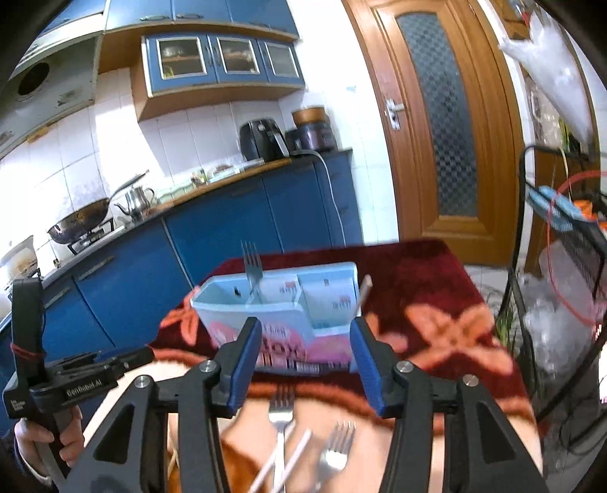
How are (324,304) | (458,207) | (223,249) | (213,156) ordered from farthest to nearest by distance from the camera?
1. (213,156)
2. (458,207)
3. (223,249)
4. (324,304)

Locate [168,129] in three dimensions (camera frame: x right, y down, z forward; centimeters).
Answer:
(-77.3, -75.9, 99.5)

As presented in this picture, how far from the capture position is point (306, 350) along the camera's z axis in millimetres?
235

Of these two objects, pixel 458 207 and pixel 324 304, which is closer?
pixel 324 304

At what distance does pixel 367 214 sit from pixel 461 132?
0.90 m

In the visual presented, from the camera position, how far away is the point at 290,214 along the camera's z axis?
1.12m

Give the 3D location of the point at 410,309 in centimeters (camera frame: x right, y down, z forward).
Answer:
(15.1, 6.6, 30.2)

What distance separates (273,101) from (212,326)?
182.9cm

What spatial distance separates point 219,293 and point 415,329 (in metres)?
0.27

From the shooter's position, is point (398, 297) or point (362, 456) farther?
point (398, 297)

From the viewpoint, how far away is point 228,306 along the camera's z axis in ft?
0.75

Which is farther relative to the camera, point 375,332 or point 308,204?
point 308,204

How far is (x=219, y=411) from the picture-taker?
0.06 meters

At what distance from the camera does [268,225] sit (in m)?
1.03

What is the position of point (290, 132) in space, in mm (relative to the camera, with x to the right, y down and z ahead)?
(-88, -846, 1330)

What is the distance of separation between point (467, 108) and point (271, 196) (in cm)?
116.2

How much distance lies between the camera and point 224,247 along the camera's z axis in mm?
881

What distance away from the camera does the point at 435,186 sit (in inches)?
44.85

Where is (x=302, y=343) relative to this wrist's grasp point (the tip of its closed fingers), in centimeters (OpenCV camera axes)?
(-0.3, 4.6, 10.1)

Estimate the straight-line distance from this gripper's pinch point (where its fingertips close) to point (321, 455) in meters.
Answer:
0.14

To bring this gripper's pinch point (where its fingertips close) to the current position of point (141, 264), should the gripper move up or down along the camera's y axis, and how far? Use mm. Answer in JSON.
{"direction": "up", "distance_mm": 32}

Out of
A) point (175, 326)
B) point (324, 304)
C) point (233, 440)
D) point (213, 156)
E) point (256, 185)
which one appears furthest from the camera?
point (213, 156)

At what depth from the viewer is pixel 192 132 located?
110.6 cm

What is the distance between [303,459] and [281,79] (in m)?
1.70

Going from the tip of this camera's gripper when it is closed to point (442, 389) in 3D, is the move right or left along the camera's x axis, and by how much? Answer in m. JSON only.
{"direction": "right", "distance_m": 0.049}

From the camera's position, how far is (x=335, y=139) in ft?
4.76

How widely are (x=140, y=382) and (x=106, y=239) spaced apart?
28.95 inches
